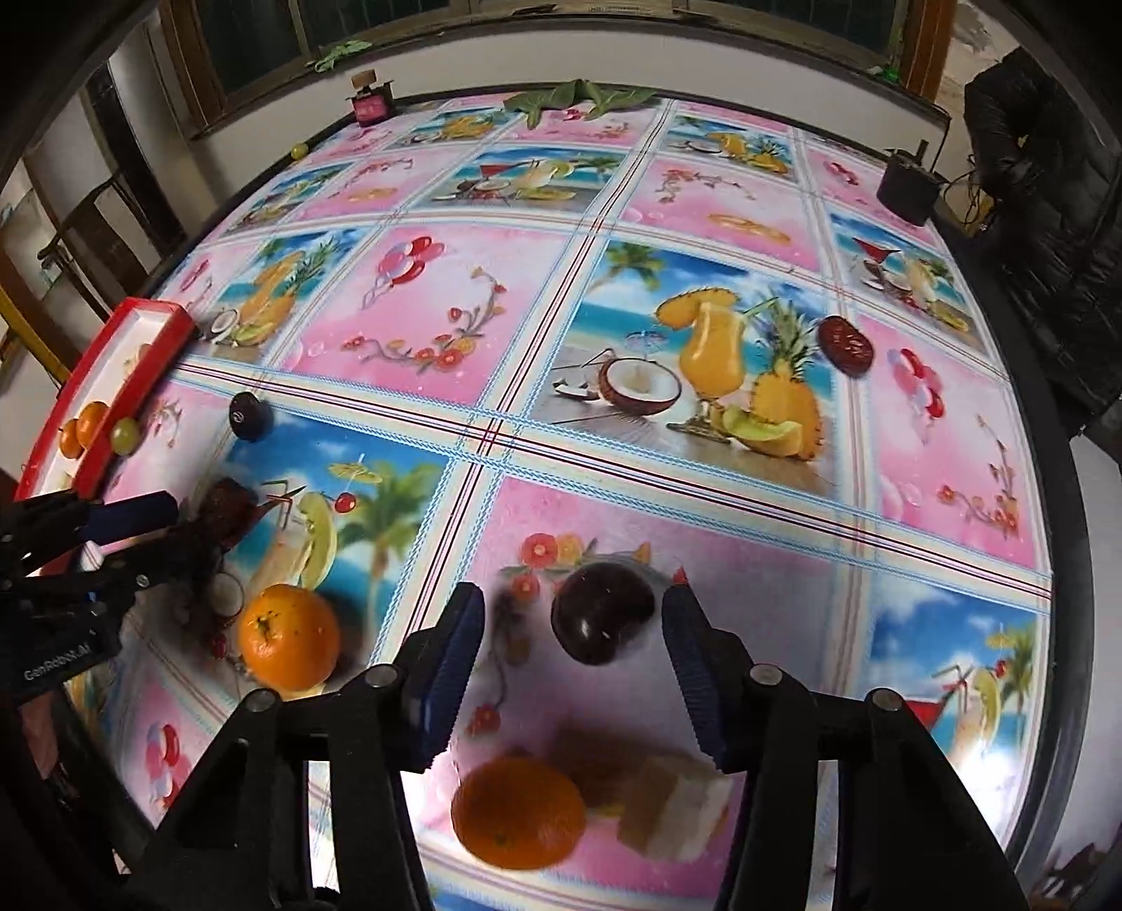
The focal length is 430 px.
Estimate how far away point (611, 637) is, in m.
0.110
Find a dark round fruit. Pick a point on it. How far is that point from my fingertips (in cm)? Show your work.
Where the fingertips would meet: pixel (576, 601), depth ~ 12.9 cm
Dark round fruit: pixel (605, 602), depth ~ 11.2 cm
Ahead = object depth - fingertip depth = 11.2 - 12.9 = -1.7 cm
Right of the fingertips ~ 0.8 cm
Down from the fingertips ~ -0.4 cm
Total distance = sqrt(ahead**2 + right**2 + down**2) = sqrt((-1.7)**2 + 0.8**2 + (-0.4)**2) = 1.9 cm
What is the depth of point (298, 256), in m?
0.239
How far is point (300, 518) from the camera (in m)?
0.150
